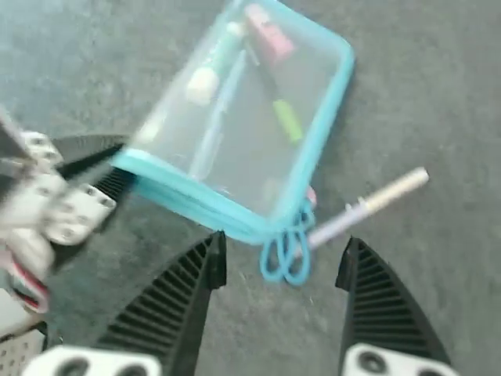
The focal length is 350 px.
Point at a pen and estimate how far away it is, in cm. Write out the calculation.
Pixel: (376, 200)
Opposite edges: (307, 241), (426, 171)
Span in the image = sqrt((426 - 307)^2 + (241 - 171)^2) = 138 px
Physical span ≈ 12.7 cm
Depth = focal length * physical span / span in the image = 350 * 12.7 / 138 = 32.2 cm
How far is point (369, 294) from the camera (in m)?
0.098
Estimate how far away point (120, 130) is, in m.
0.317
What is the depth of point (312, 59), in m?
0.333
